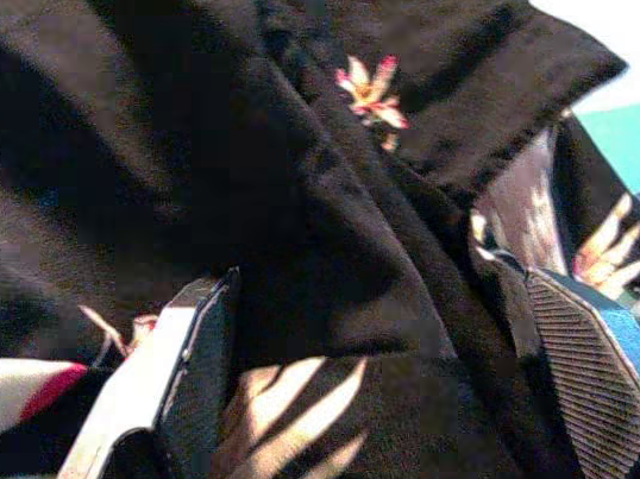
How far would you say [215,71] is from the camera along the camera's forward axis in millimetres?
101

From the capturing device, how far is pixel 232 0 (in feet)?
0.321

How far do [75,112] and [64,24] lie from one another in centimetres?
1.9

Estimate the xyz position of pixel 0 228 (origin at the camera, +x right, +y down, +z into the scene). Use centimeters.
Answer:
(-6.5, -0.2, 10.0)

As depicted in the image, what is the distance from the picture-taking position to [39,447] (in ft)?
0.261

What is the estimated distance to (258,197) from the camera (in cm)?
11.3

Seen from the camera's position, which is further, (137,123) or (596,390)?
(137,123)

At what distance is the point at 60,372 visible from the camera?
80 mm

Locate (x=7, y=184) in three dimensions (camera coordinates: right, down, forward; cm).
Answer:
(-6.4, -1.1, 10.2)

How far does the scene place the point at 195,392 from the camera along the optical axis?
0.255 feet

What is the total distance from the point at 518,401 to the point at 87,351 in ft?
0.264

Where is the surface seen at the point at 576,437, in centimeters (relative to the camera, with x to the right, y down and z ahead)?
(4.4, 3.4, 8.2)

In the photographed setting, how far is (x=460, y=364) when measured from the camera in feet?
0.315

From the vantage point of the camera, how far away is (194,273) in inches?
4.09

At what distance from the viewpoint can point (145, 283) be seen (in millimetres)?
100

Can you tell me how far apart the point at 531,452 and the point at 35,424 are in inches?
3.38

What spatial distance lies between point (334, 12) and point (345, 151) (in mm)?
43

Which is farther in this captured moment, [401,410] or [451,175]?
[451,175]

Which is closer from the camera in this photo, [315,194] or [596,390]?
[596,390]

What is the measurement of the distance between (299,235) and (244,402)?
0.125 feet

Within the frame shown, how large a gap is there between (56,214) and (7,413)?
38 mm
